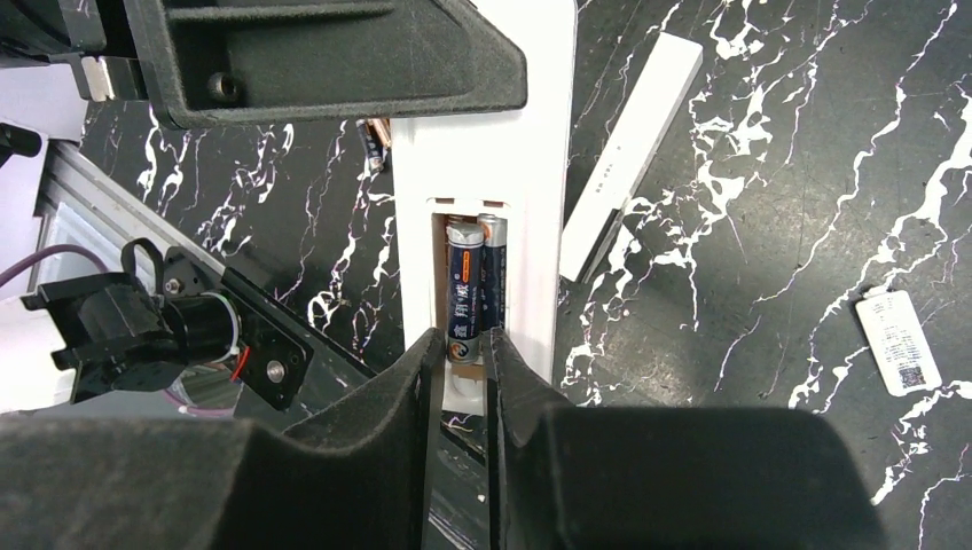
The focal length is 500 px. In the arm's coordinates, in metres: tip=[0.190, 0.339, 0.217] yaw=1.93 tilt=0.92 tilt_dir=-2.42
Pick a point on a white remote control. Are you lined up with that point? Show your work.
White remote control: at (481, 172)
Going straight down, the gripper lands at: (461, 338)
Offset right in the image ~ 0.013 m
Offset up in the image ~ 0.046 m
Image right, in the arm's axes = (cos(yaw), sin(yaw)) = (cos(1.93), sin(1.93)) = (-0.352, 0.936)
Image up, in the arm's axes = (-sin(yaw), cos(yaw)) = (-0.936, -0.352)
Move = offset right * image right + offset up * image up = 0.013 * (-0.352, 0.936) + 0.046 * (-0.936, -0.352) = (-0.048, -0.004) m
Target = tip + move = (0.190, 0.339) + (-0.048, -0.004) = (0.142, 0.335) m
Distance to move = sqrt((-0.048)**2 + (-0.004)**2) = 0.048 m
Lined up (within 0.02 m)? 0.048 >= 0.02, so no
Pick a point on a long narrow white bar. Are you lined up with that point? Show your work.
Long narrow white bar: at (630, 149)
Going straight down, the gripper lands at: (461, 338)
Offset right in the image ~ 0.025 m
Offset up in the image ~ 0.089 m
Image right, in the arm's axes = (cos(yaw), sin(yaw)) = (cos(1.93), sin(1.93)) = (-0.352, 0.936)
Image up, in the arm's axes = (-sin(yaw), cos(yaw)) = (-0.936, -0.352)
Move = offset right * image right + offset up * image up = 0.025 * (-0.352, 0.936) + 0.089 * (-0.936, -0.352) = (-0.092, -0.008) m
Target = tip + move = (0.190, 0.339) + (-0.092, -0.008) = (0.098, 0.331) m
Distance to move = sqrt((-0.092)**2 + (-0.008)**2) = 0.092 m
Lined up (within 0.02 m)? 0.092 >= 0.02, so no
